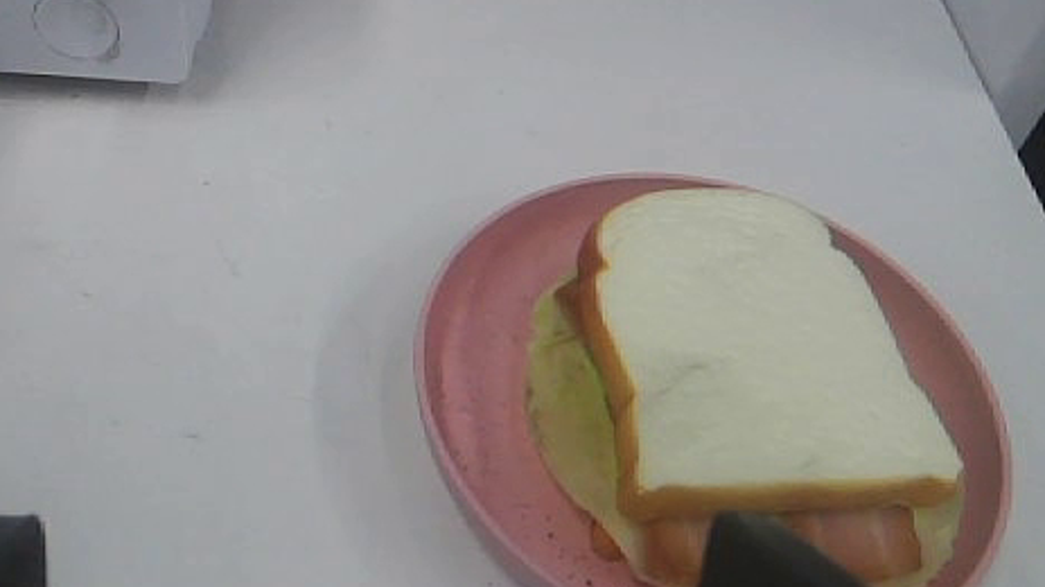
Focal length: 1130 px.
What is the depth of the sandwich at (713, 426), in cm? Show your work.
Real size ≈ 12.7 cm
Opposite edges: (577, 500), (891, 331)
Size in pixels = sqrt((891 - 577)^2 + (500 - 331)^2) = 357 px
Distance = focal length * real size / size in pixels = 1130 * 12.7 / 357 = 40.2 cm
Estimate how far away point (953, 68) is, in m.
0.57
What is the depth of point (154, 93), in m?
0.53
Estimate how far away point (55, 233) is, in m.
0.47
